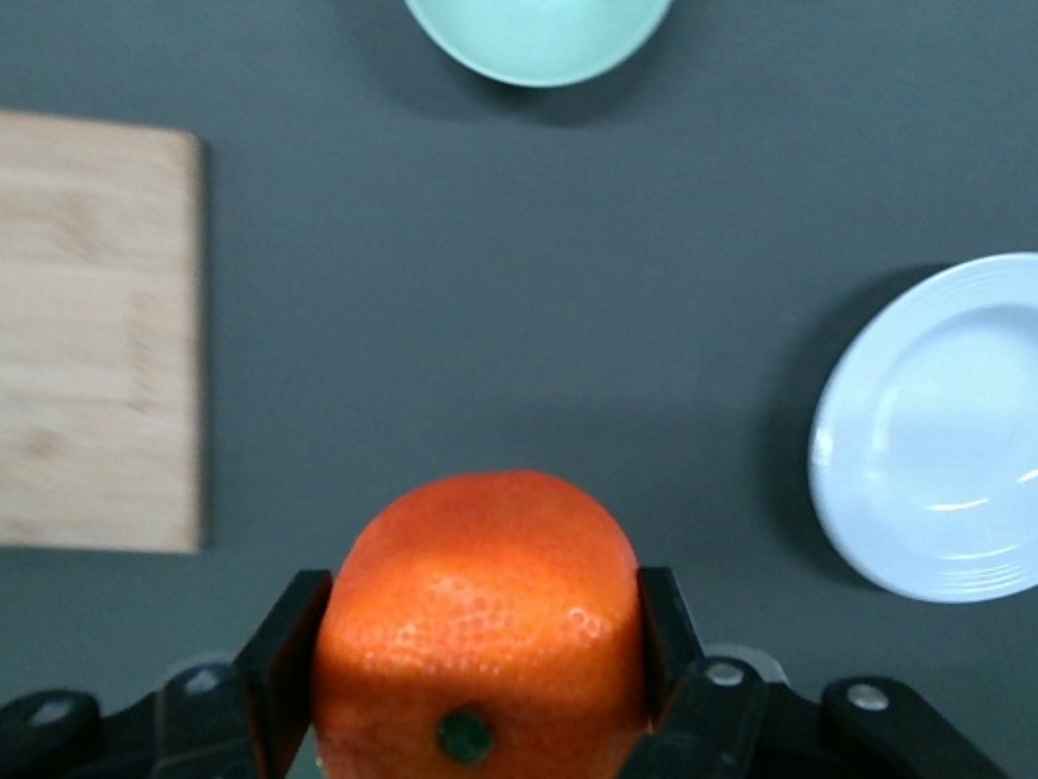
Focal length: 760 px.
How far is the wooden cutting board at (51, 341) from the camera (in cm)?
42.5
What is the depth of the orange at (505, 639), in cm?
13.4
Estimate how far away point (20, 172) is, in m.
0.382
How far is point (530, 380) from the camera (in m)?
0.447
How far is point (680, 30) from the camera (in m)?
0.406
